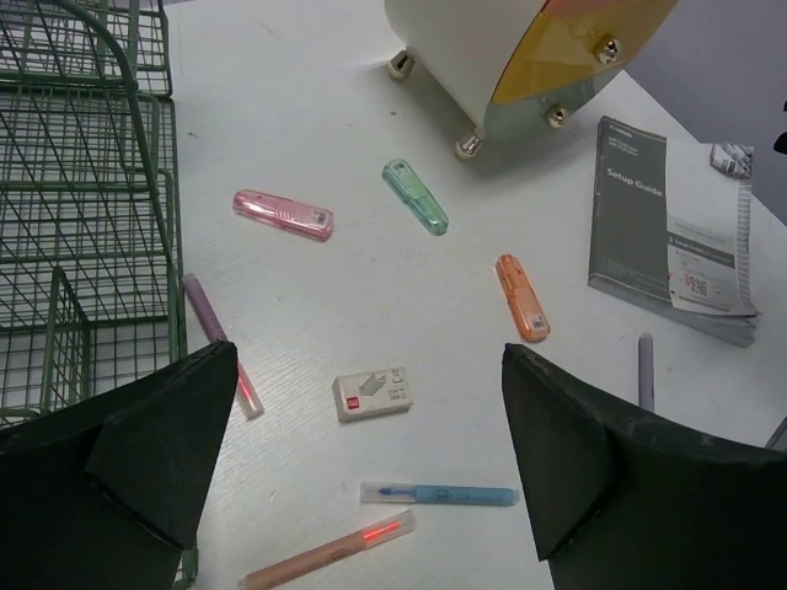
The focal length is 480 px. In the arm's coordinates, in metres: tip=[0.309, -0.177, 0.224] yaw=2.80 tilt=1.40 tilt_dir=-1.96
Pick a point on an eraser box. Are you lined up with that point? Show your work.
Eraser box: at (371, 393)
Spot straight below the gripper: (291, 472)
Gap right in the image ≈ 0.051 m
Gap up in the image ≈ 0.056 m
Image right, in the arm's axes = (cos(yaw), sin(yaw)) = (cos(2.80), sin(2.80)) = (-0.942, 0.335)
Image up, in the arm's axes = (-sin(yaw), cos(yaw)) = (-0.335, -0.942)
Move = gap right × image right + gap up × image up = 0.051 × (-0.942, 0.335) + 0.056 × (-0.335, -0.942) = (-0.067, -0.036) m
Target = tip + move = (0.309, -0.177) + (-0.067, -0.036) = (0.242, -0.213) m
Distance to move = √((-0.067)² + (-0.036)²) = 0.076 m
Lined up (within 0.02 m)? 0.076 ≥ 0.02, so no
